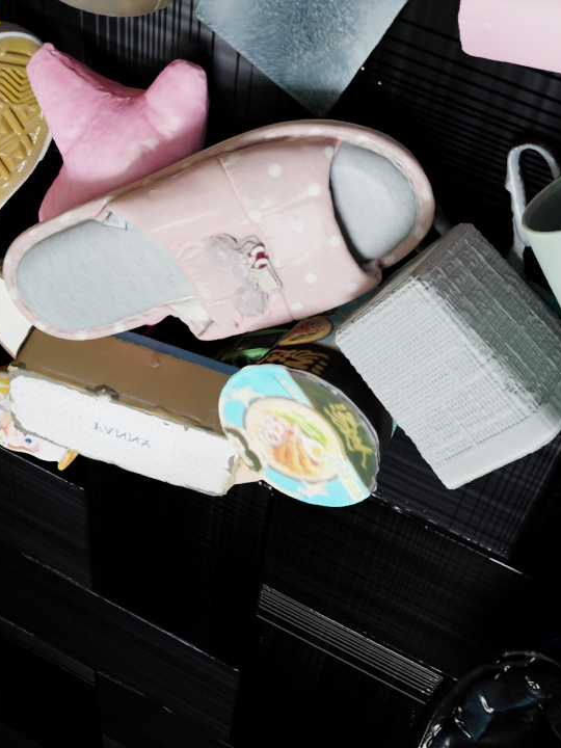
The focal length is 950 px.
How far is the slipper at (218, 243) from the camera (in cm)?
56.3
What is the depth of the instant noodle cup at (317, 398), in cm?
61.3
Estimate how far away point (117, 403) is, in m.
0.643
